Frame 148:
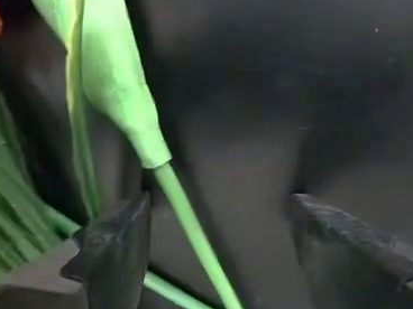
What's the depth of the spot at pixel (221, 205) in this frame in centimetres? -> 11.2 cm
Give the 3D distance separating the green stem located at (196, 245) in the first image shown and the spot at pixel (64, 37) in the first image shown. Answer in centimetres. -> 7.3 cm
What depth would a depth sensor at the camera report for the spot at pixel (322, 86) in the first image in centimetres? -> 9.5 cm
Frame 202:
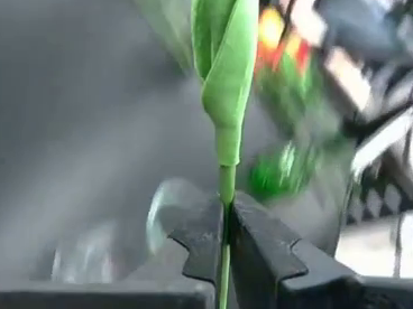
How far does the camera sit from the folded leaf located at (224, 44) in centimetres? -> 8.9 cm
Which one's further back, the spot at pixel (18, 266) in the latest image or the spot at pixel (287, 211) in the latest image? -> The spot at pixel (287, 211) in the latest image
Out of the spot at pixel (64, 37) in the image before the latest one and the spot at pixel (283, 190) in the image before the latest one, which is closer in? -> The spot at pixel (64, 37) in the image before the latest one
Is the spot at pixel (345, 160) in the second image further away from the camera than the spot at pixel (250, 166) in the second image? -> Yes
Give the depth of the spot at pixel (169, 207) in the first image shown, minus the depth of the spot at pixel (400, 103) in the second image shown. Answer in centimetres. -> -58.0 cm
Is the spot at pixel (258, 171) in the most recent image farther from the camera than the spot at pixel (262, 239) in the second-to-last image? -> Yes
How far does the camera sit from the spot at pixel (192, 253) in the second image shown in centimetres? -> 6.8 cm
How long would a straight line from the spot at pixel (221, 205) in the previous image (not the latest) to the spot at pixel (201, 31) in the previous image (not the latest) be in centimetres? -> 5.2 cm
